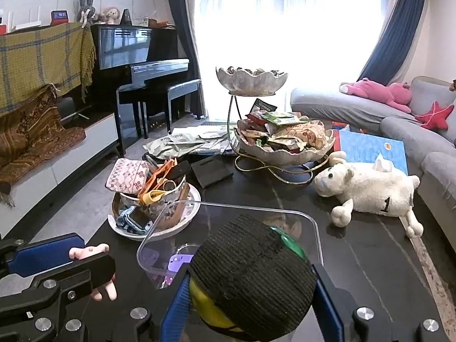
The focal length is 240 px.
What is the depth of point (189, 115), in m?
2.656
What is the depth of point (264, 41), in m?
2.144
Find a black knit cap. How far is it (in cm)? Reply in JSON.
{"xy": [261, 285], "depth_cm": 8.5}
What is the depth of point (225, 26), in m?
2.073
